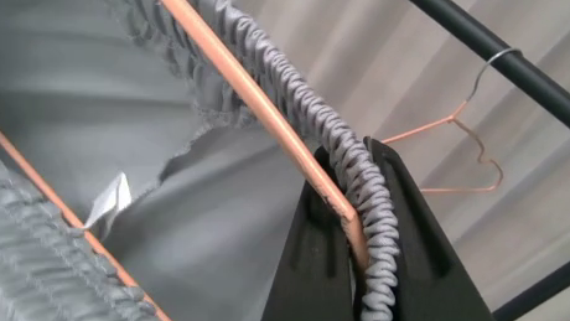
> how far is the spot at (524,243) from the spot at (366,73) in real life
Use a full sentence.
In the real scene, the spot at (366,73) and the spot at (524,243) are separated by 25 inches, point to point.
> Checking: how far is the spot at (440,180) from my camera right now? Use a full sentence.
The image puts the spot at (440,180) at a depth of 43 inches.
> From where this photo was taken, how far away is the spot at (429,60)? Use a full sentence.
From the viewpoint of this photo, the spot at (429,60) is 40 inches away.
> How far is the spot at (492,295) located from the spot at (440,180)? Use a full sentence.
In the real scene, the spot at (492,295) and the spot at (440,180) are separated by 15 inches, point to point.
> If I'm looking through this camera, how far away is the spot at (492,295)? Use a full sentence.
The estimated depth of the spot at (492,295) from the camera is 44 inches.
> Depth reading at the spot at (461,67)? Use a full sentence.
The distance from the camera to the spot at (461,67) is 39 inches.
